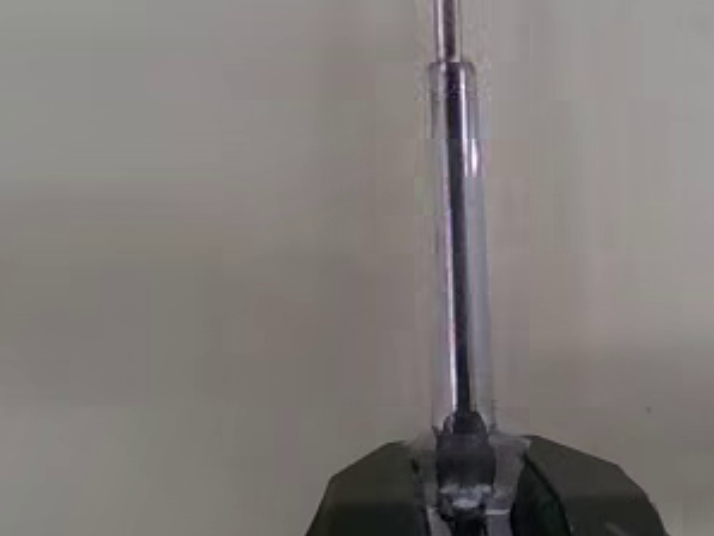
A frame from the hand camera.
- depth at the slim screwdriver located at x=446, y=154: 109 mm
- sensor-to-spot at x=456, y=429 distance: 102 mm
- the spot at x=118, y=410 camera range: 103 mm
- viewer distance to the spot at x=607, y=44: 111 mm
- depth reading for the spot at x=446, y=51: 110 mm
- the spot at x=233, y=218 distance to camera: 105 mm
